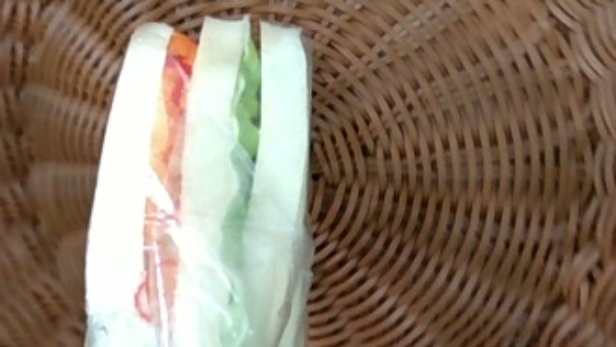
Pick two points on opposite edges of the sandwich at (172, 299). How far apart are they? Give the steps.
Physical span ~ 4.6 cm
Endpoints: (86, 295), (301, 305)
Span in the image = sqrt((301 - 86)**2 + (305 - 295)**2) = 215 px
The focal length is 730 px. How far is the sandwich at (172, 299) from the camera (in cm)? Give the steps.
Distance = focal length * physical span / span in the image = 730 * 4.6 / 215 = 15.6 cm
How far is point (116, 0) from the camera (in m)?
0.279
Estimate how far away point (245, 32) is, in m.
0.192
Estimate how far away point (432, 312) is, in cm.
26.1
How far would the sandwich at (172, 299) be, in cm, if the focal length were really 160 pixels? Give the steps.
Distance = focal length * physical span / span in the image = 160 * 4.6 / 215 = 3.4 cm
